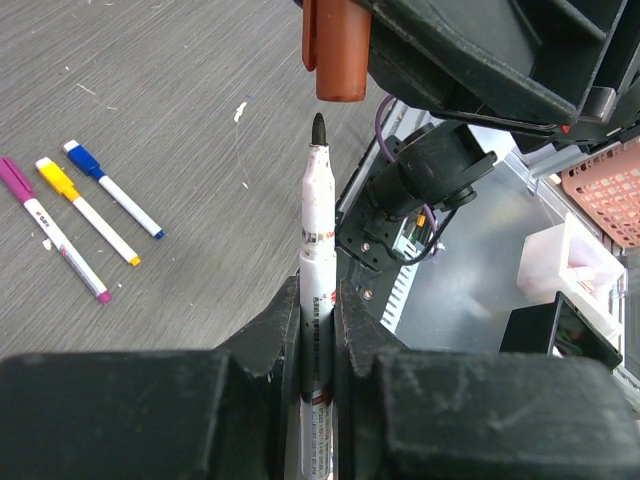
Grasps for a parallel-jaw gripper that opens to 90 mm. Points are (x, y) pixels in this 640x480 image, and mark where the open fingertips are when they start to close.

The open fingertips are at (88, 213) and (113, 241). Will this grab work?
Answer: No

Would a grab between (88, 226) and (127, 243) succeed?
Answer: No

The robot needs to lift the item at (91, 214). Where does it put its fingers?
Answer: [[73, 226], [105, 205]]

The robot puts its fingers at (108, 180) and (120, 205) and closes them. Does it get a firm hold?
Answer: No

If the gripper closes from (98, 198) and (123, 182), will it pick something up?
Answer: Yes

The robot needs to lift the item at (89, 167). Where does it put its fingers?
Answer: [[99, 203], [128, 184]]

